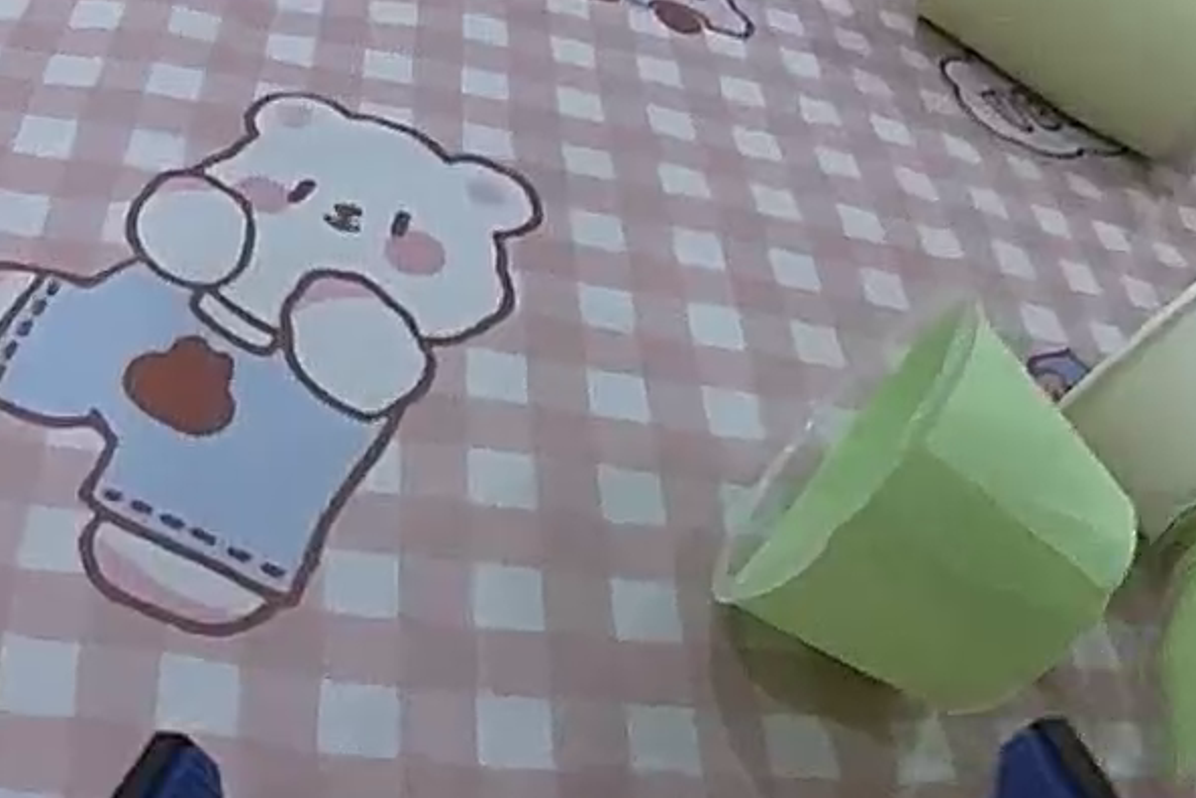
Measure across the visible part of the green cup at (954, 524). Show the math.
True size ≈ 5.4 cm
Opposite edges: (808, 650), (1071, 425)
Size in pixels = sqrt((1071 - 808)^2 + (650 - 425)^2) = 346 px
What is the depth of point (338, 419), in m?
0.213
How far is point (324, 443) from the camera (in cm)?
20.9
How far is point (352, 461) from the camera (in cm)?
20.8
